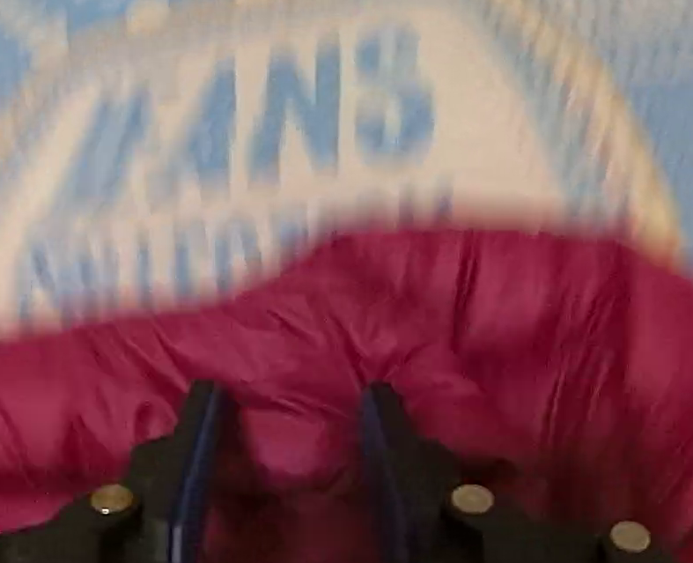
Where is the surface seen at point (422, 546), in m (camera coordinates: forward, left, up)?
(0.073, -0.012, -0.039)

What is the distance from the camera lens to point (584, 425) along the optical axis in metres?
0.121

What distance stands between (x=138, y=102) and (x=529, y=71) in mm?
189

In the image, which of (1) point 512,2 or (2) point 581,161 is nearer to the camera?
(2) point 581,161

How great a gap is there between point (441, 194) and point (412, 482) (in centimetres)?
12.6

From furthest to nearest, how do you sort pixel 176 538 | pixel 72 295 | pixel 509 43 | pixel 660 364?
pixel 509 43 > pixel 72 295 > pixel 660 364 > pixel 176 538

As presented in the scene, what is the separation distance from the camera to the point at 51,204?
0.218m

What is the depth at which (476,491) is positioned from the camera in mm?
80

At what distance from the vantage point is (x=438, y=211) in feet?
0.617

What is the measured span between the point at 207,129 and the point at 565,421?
0.186 meters

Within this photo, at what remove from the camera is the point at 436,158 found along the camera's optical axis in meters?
0.201

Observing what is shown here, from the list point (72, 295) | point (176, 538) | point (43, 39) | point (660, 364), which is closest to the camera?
point (176, 538)

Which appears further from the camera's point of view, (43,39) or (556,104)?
(43,39)

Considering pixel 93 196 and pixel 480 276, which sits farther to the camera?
pixel 93 196

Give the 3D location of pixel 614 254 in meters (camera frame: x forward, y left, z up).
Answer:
(0.141, -0.077, 0.007)

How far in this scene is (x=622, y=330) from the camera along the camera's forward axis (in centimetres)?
13.0

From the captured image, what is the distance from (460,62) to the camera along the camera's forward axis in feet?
0.750

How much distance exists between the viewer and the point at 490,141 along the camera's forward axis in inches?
7.93

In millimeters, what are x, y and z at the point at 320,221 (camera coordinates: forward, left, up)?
(193, 9, 21)

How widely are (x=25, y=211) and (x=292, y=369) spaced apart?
0.561ft

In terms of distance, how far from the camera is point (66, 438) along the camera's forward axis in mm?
124

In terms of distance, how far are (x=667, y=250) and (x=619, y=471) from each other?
0.298ft

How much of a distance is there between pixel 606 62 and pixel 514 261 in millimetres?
145
